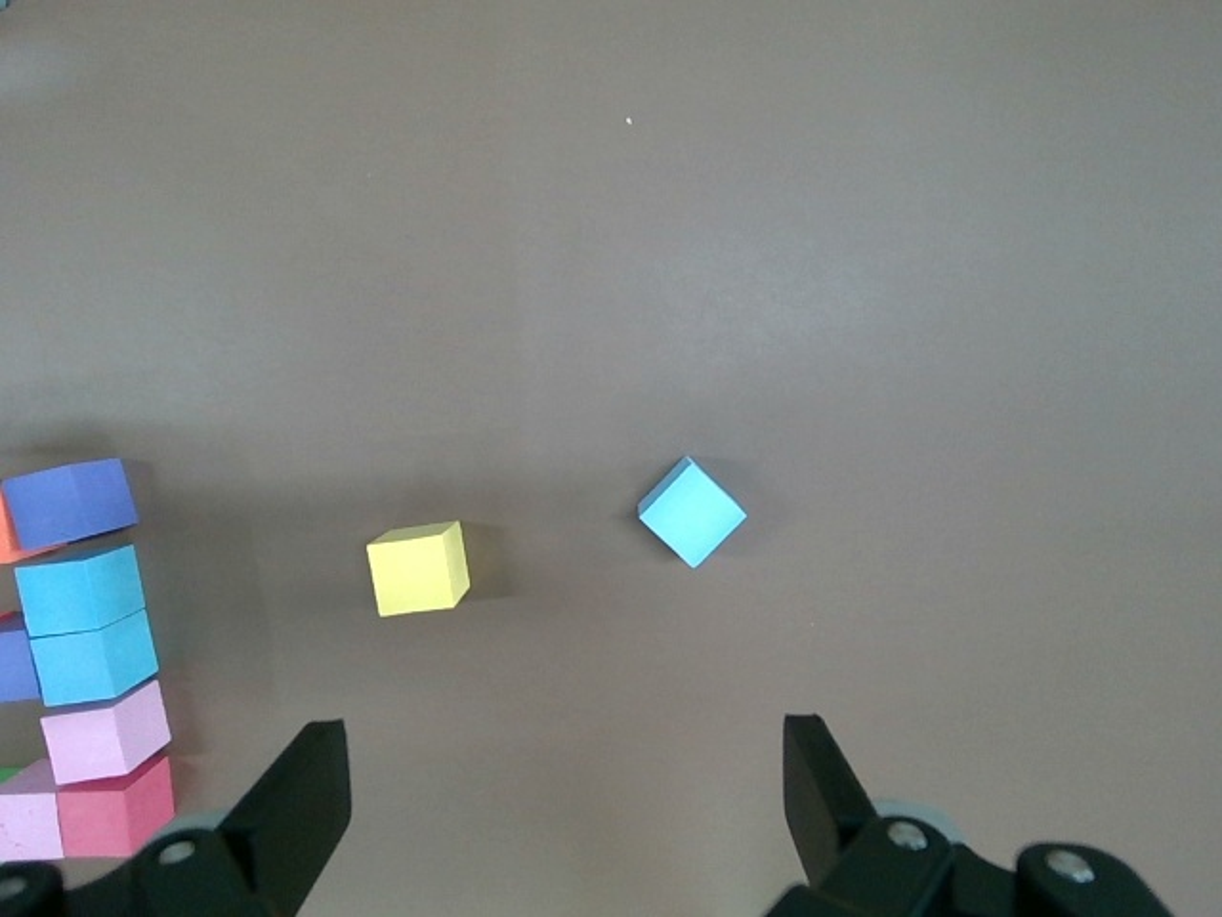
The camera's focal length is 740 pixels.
Sweeping a ruler's edge top-to-bottom across the picture, which object does it meet first, the yellow block located at (417,564) or the pink block located at (96,740)? Answer in JSON. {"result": "the yellow block"}
Reading the image from its top edge downward, does the light blue block located at (73,593) come before the pink block located at (96,740)? Answer in JSON. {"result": "yes"}
Sweeping across the image from its right edge, which of the light blue block located at (73,593) or the yellow block located at (417,564) would the gripper draw level with first? Answer in JSON. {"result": "the yellow block"}
Pushing it away from the image centre, which direction does the yellow block located at (417,564) go: right or left? Answer in JSON. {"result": "left"}
Is a left pan the correct fix for the light blue block located at (73,593) being off-centre? Answer in JSON. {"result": "yes"}
